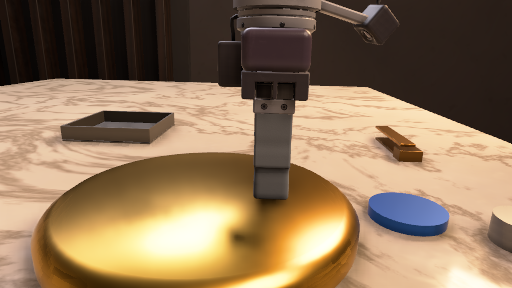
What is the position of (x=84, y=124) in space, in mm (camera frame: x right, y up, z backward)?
(-298, 34, -593)

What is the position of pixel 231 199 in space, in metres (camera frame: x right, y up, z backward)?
(-0.020, -0.046, -0.283)

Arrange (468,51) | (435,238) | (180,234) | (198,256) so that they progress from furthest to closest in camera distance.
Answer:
(468,51), (435,238), (180,234), (198,256)

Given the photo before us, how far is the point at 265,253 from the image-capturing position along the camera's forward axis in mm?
209

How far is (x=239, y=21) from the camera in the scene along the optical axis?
0.869 ft

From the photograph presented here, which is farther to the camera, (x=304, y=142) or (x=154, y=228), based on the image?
(x=304, y=142)

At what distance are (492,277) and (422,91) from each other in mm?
2571

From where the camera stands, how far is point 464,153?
1.713 feet

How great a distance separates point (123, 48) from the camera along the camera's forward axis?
1.883m

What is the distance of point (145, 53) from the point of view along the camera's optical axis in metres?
1.885

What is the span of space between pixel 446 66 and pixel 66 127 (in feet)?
8.578

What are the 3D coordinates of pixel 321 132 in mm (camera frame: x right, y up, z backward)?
(121, 21, -634)

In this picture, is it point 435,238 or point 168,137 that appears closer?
point 435,238

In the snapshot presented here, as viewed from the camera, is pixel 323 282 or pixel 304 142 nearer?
pixel 323 282

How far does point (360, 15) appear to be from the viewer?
0.280m

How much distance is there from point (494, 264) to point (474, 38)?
105.95 inches

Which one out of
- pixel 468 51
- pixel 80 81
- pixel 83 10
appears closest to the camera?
pixel 80 81

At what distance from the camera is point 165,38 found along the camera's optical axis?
5.664ft

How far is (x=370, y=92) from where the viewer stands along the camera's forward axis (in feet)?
4.178

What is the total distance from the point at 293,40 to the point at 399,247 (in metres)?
0.177

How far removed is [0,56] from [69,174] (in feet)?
6.497

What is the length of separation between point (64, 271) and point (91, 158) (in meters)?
0.289

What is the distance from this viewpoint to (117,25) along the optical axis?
1852mm
